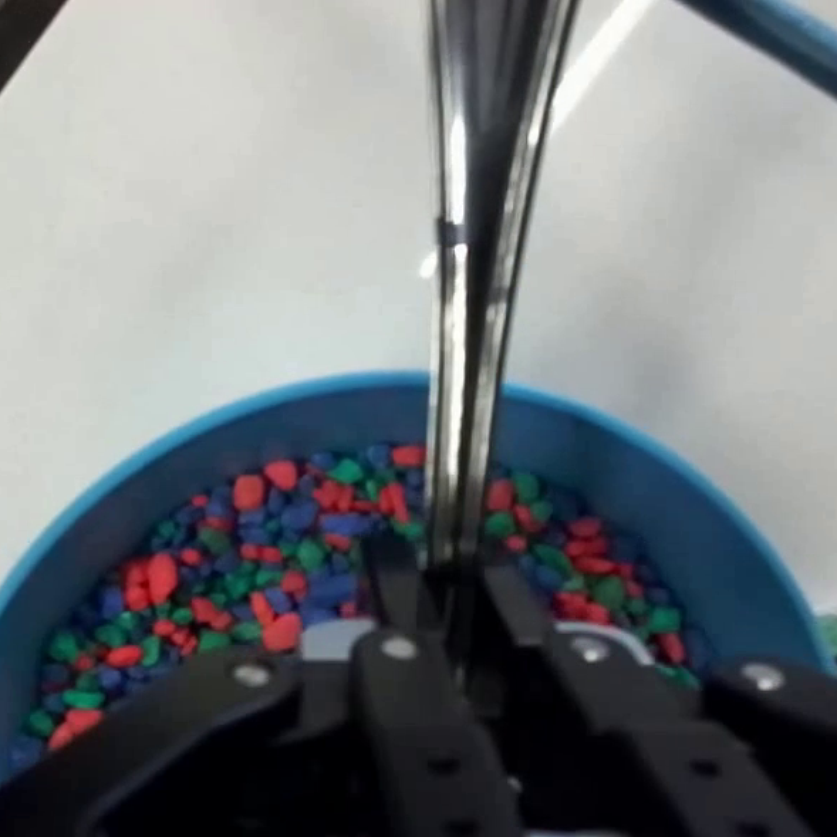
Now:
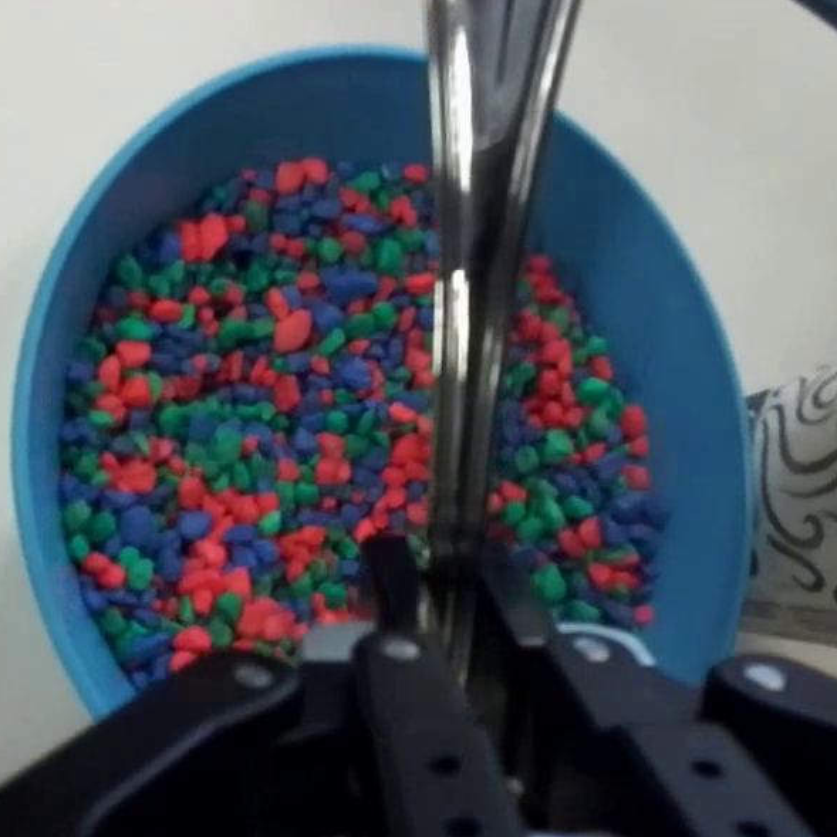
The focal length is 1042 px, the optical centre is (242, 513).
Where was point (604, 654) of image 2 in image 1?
on the gripper
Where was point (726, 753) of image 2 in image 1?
on the gripper
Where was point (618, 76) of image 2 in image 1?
[767, 155]
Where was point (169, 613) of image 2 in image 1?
out of view
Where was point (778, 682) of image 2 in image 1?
on the gripper
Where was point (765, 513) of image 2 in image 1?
out of view
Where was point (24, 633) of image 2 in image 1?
out of view
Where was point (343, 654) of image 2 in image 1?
on the gripper
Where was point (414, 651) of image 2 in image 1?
on the gripper
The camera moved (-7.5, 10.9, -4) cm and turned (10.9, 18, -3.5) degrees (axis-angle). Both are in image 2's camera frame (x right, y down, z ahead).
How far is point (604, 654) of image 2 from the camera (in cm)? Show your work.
In image 1: it moves with the camera, so can't triangulate
Depth ≈ 12.7 cm
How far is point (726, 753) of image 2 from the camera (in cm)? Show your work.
In image 1: it moves with the camera, so can't triangulate
Depth ≈ 9.9 cm
